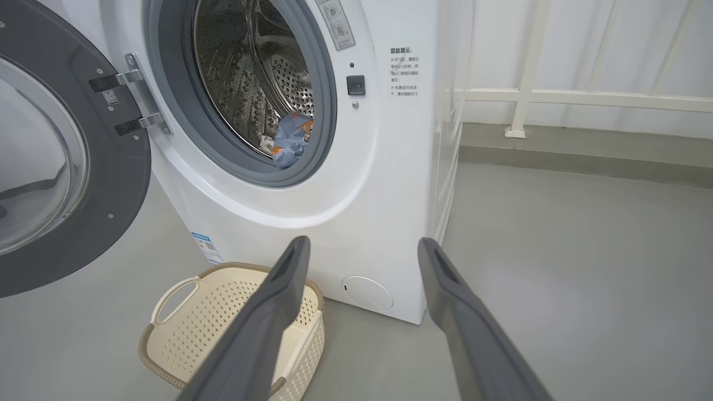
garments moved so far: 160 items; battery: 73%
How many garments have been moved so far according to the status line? 160 items
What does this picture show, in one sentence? A robot gripper faces an open front-loading washer with cloth in its drum and a laundry basket on the floor nearby.
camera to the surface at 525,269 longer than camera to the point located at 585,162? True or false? False.
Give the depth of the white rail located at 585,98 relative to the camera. About 85.3cm.
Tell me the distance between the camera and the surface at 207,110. About 47.0cm.
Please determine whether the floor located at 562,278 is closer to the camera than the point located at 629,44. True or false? True.
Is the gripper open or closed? Open
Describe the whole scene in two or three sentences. A white front-loading washing machine stands on a grey floor with its round door swung open and some bluish fabric inside the drum. A cream basket with holes sits on the floor in front of it, and a white railing runs along the back right. Two dark gripper fingers reach in from the bottom of the view.
